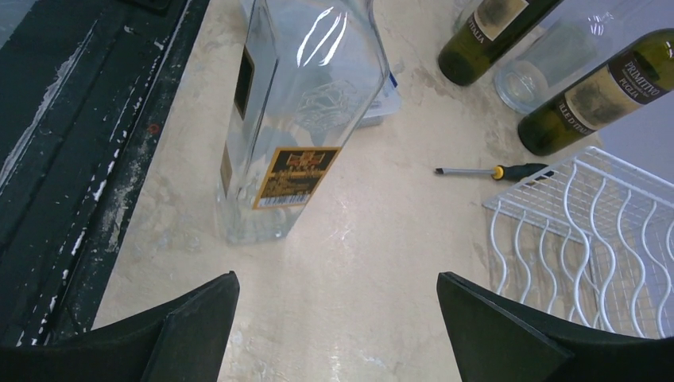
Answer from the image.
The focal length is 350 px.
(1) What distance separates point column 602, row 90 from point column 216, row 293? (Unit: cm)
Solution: ~51.5 centimetres
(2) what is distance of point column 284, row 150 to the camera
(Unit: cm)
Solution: Somewhere near 20.7 centimetres.
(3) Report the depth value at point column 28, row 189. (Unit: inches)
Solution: 10.3 inches.
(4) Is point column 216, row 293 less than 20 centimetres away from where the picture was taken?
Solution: Yes
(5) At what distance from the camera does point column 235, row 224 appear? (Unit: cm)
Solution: About 29.2 centimetres from the camera.
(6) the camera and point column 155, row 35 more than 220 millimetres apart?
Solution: Yes
